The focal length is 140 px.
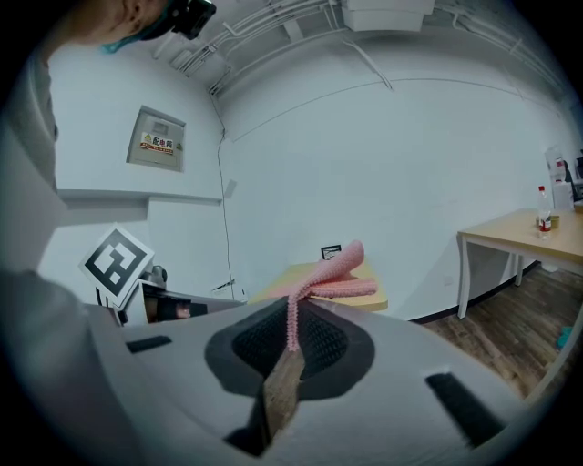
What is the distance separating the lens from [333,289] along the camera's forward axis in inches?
4.10

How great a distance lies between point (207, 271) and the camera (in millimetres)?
1015

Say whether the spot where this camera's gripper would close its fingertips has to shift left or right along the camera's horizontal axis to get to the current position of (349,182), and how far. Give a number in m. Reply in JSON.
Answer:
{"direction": "right", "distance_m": 0.425}

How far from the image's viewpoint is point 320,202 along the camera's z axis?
1019mm

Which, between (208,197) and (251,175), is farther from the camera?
(251,175)

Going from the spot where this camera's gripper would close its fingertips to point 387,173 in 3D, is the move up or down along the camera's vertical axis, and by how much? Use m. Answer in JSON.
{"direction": "up", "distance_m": 0.442}

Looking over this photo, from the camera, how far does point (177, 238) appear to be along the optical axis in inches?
33.49

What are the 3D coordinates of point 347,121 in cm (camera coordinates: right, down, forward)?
(44.4, -85.2, 88.5)

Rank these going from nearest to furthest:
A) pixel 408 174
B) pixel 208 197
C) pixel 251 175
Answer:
1. pixel 408 174
2. pixel 208 197
3. pixel 251 175

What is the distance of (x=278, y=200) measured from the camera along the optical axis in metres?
1.16

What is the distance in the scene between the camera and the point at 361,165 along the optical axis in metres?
0.88

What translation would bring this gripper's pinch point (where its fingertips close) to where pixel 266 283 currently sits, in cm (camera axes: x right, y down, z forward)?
(-23.3, 47.1, 113.6)

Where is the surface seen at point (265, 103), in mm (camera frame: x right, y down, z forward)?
(-279, -1342, 1155)

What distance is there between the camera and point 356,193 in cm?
91.2

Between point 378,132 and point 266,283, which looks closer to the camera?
point 378,132

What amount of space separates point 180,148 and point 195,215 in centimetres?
62.6

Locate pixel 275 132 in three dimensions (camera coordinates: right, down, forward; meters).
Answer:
(-0.151, -0.905, 1.134)

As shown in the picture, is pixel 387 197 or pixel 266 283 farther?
pixel 266 283

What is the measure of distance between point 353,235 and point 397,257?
35.7 cm

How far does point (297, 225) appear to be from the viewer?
1.10 metres

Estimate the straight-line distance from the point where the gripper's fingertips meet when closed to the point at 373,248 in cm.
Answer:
98.0

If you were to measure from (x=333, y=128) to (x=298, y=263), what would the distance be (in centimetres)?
113.9

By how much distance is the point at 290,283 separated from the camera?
74.2cm

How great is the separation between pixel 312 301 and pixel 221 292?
1246 mm

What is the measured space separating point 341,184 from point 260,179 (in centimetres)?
70.9

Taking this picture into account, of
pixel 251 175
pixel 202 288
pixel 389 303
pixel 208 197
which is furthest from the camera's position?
pixel 251 175

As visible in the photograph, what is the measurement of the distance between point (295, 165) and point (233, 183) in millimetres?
663
